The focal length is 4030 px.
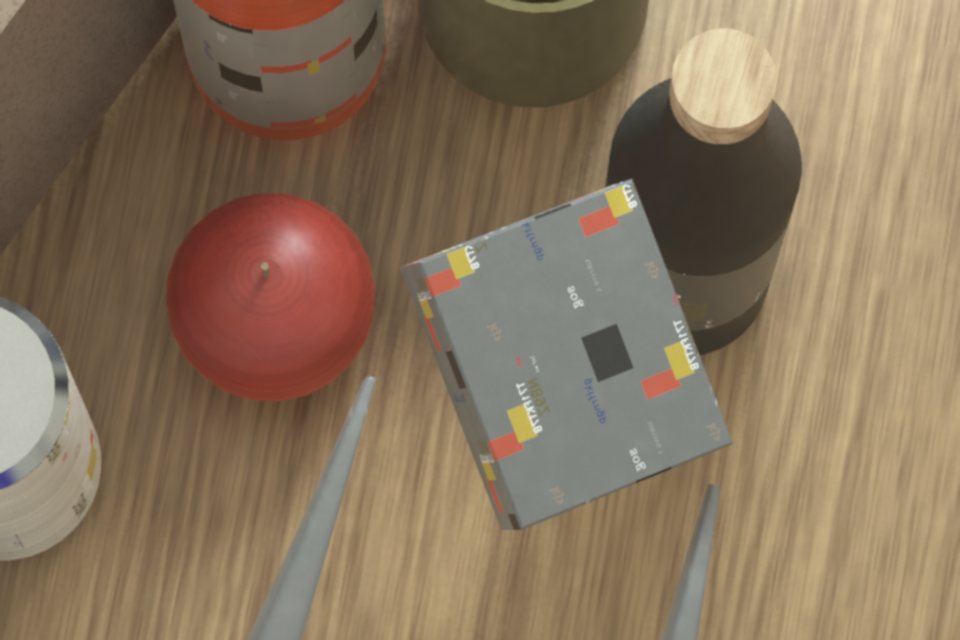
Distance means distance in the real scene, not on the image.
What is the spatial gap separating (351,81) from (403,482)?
0.450ft

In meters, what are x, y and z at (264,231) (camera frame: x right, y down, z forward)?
(-0.071, -0.029, 1.325)

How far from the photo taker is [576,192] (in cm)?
139.3

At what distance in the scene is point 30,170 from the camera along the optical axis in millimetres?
1355

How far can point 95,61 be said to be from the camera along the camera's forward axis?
1.35 meters

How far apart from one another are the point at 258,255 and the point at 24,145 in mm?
86

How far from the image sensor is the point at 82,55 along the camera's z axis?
1.33m

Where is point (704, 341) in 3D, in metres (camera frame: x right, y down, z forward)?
(0.076, 0.007, 1.359)

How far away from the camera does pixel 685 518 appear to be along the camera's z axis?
1.37 m

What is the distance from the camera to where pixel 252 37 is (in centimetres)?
128.2

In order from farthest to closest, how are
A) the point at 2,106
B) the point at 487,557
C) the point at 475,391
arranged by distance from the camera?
the point at 487,557, the point at 2,106, the point at 475,391

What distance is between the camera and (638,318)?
116.0 cm

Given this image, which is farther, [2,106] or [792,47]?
[792,47]

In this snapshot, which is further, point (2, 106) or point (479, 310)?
point (2, 106)

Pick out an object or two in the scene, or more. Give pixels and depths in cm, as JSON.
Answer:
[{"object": "box", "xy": [567, 356], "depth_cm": 115.5}]

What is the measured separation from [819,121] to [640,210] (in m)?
0.25

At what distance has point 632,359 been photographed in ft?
3.80

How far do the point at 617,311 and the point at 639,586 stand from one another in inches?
8.78
